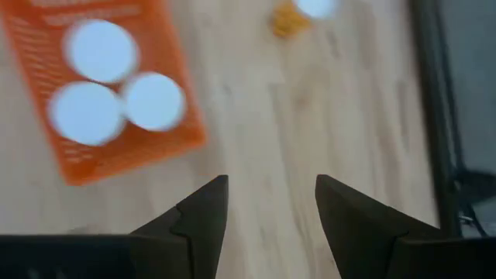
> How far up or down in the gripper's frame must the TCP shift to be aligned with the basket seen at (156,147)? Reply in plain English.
The gripper should go 2.3 cm down.
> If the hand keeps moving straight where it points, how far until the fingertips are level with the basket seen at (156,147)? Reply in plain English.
That'd be 9.8 cm.
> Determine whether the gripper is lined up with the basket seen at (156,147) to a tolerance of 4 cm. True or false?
False
